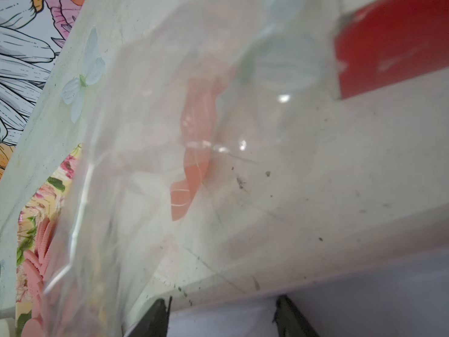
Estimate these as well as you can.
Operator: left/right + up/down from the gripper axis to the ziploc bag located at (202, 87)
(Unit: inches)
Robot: In the gripper's frame, pointing the fingers straight at the ziploc bag located at (202, 87) calls for a shift of 0.6 in to the left and 3.3 in up.
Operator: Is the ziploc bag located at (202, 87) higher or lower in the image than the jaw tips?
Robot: The ziploc bag located at (202, 87) is higher in the image.
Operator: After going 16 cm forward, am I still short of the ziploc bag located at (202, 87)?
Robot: no
